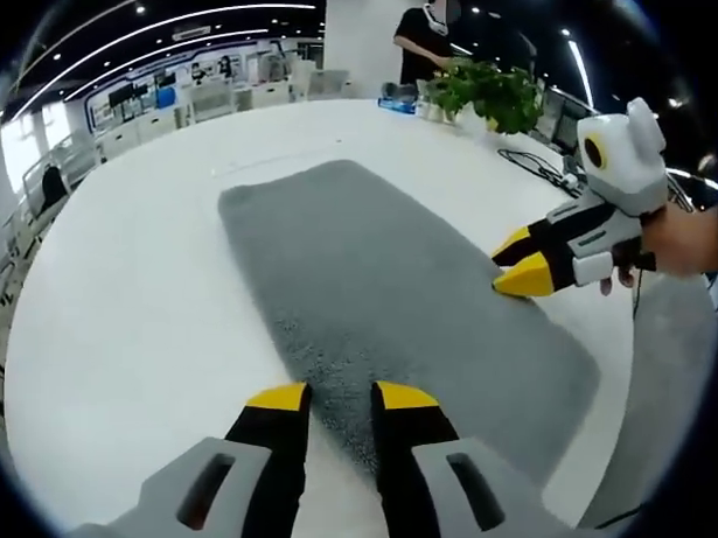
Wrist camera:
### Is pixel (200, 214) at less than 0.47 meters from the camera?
yes

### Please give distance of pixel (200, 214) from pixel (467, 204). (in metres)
0.340 meters

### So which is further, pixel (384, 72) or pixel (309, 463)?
pixel (384, 72)

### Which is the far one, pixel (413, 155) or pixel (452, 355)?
pixel (413, 155)

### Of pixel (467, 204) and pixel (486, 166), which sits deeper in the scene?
pixel (486, 166)

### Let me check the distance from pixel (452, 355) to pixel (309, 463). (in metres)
0.104 meters

